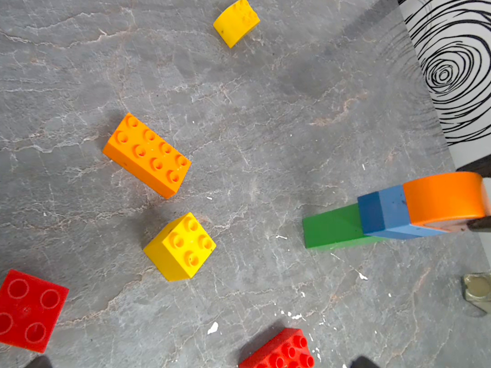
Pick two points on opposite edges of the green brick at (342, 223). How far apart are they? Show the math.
Real span ≈ 3.5 cm
Endpoints: (340, 208), (346, 246)
Span in pixels = √((346 − 340)² + (246 − 208)²) = 38 px
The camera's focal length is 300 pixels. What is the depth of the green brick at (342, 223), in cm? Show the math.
Distance from the camera = focal length × real span / span in pixels = 300 × 3.5 / 38 = 27.6 cm
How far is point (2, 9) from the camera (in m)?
0.226
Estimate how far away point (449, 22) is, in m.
0.655
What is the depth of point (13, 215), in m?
0.196
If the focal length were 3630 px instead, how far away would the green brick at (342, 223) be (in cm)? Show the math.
Distance from the camera = focal length × real span / span in pixels = 3630 × 3.5 / 38 = 334.3 cm
